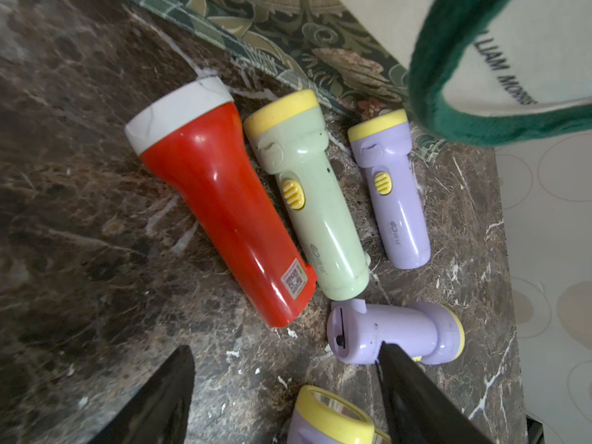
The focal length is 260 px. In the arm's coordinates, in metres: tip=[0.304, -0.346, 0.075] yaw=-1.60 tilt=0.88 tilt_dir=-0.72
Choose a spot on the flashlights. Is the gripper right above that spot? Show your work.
Flashlights: at (311, 198)
Spot straight below the gripper: (218, 327)
Offset right in the image ≈ 0.038 m
Offset up in the image ≈ 0.067 m
Image right, in the arm's axes = (cos(yaw), sin(yaw)) = (cos(-1.60), sin(-1.60)) = (-0.029, -1.000)
Image up, in the arm's axes = (-sin(yaw), cos(yaw)) = (1.000, -0.029)
Move = offset right × image right + offset up × image up = 0.038 × (-0.029, -1.000) + 0.067 × (1.000, -0.029) = (0.066, -0.040) m
New position = tip + move = (0.304, -0.346) + (0.066, -0.040) = (0.370, -0.386) m
Length of the move = √(0.066² + (-0.040)²) = 0.077 m
Lined up (within 0.02 m)? 0.077 ≥ 0.02, so no
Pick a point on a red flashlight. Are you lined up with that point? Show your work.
Red flashlight: at (223, 206)
Spot straight below the gripper: (218, 327)
Offset right in the image ≈ -0.014 m
Offset up in the image ≈ 0.057 m
Image right, in the arm's axes = (cos(yaw), sin(yaw)) = (cos(-1.60), sin(-1.60)) = (-0.029, -1.000)
Image up, in the arm's axes = (-sin(yaw), cos(yaw)) = (1.000, -0.029)
Move = offset right × image right + offset up × image up = -0.014 × (-0.029, -1.000) + 0.057 × (1.000, -0.029) = (0.057, 0.012) m
New position = tip + move = (0.304, -0.346) + (0.057, 0.012) = (0.361, -0.334) m
Length of the move = √(0.057² + 0.012²) = 0.058 m
Lined up (within 0.02 m)? 0.058 ≥ 0.02, so no
